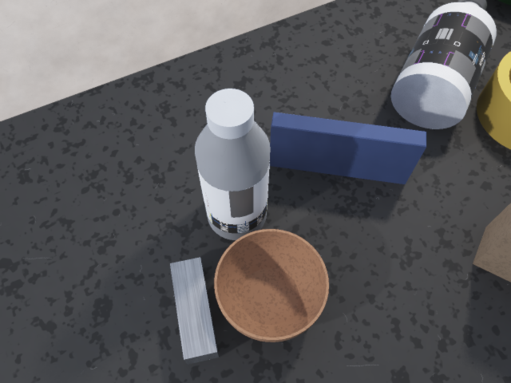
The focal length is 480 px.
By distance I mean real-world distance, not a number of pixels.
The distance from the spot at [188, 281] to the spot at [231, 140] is 12.9 cm.
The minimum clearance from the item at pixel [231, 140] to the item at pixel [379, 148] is 3.0 cm.
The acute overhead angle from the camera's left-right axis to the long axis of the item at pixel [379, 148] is 9 deg.
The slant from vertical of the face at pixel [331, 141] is 0 deg.
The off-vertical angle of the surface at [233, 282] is 40 deg.
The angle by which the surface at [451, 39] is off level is 8 deg.
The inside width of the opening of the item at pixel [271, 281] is 8.2 cm.
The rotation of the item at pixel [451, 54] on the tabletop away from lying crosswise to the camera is 62 deg.
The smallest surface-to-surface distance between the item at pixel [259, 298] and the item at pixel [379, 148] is 8.1 cm.
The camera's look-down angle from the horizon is 61 deg.
